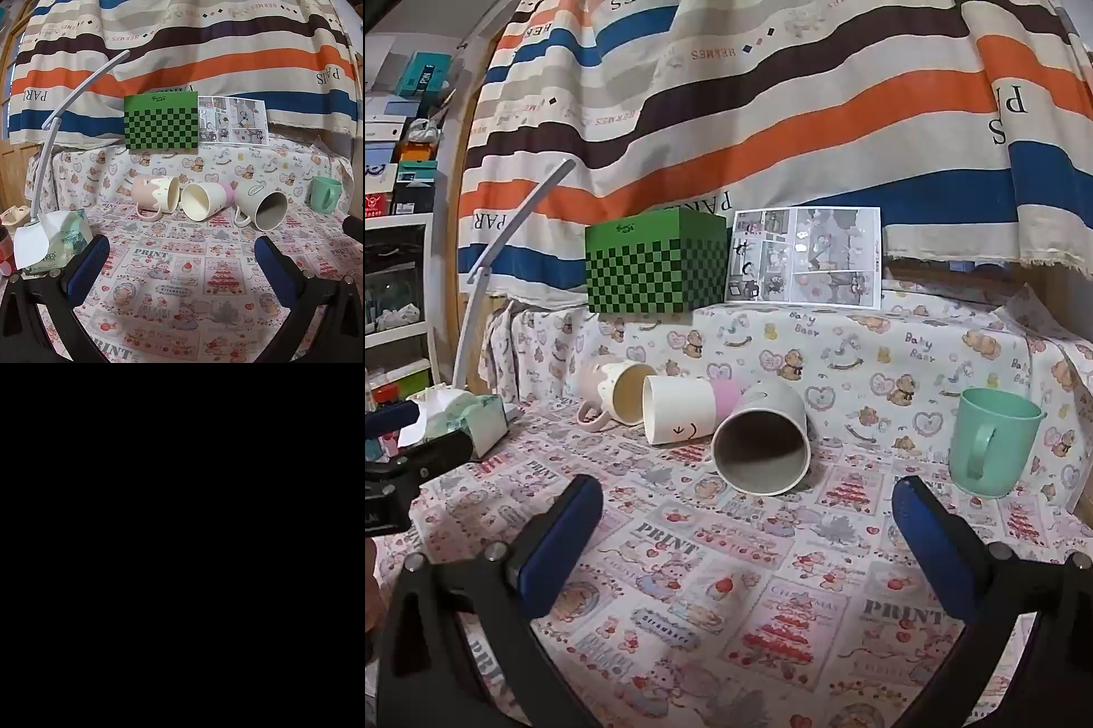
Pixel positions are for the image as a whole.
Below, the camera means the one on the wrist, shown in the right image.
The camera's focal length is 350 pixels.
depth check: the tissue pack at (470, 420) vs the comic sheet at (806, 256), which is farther The comic sheet.
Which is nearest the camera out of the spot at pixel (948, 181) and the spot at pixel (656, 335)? The spot at pixel (948, 181).
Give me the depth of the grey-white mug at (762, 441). 14 in.
